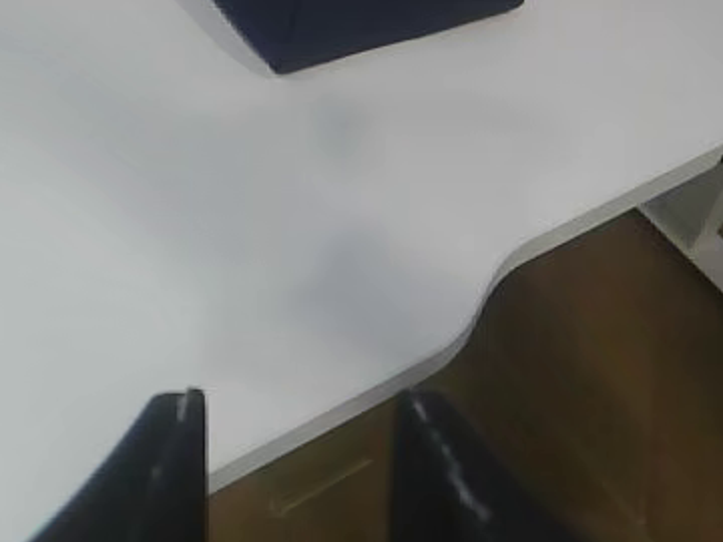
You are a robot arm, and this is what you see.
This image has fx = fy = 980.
How far away from the viewer does the spot at pixel [378, 21] sit? 17.7 in
Distance from camera to the spot at pixel [450, 308]: does it exceed 40 in? nope
how about the spot at pixel [310, 49], is it farther than 8 in from the camera yep
Estimate depth: the spot at pixel [625, 520]. 46.5 in
Report the depth value at the spot at pixel [657, 25]. 19.3 in
depth from camera for the spot at pixel [344, 87] 17.8 in
Distance between the spot at pixel [364, 59] and the spot at pixel [310, 49] please 1.2 in
